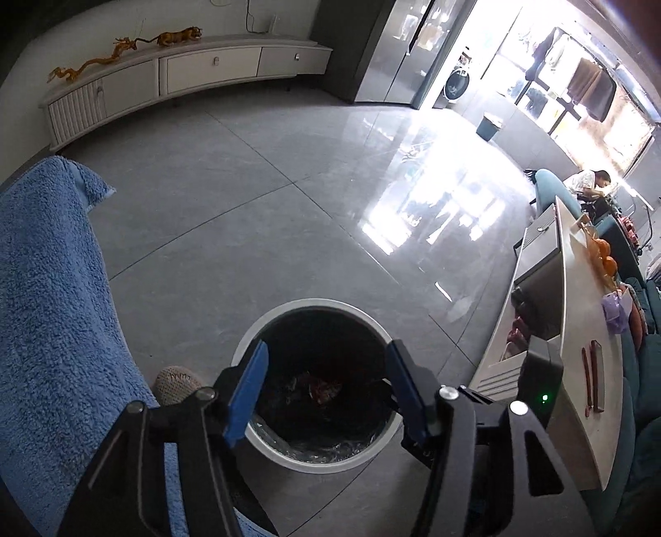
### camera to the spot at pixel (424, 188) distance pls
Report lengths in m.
1.148

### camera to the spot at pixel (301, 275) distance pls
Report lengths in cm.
70.0

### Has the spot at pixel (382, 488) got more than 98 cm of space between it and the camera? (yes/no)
No.

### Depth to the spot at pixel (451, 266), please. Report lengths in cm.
90.4

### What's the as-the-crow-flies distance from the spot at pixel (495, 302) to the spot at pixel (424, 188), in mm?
644

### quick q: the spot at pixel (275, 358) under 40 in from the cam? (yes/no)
Yes.

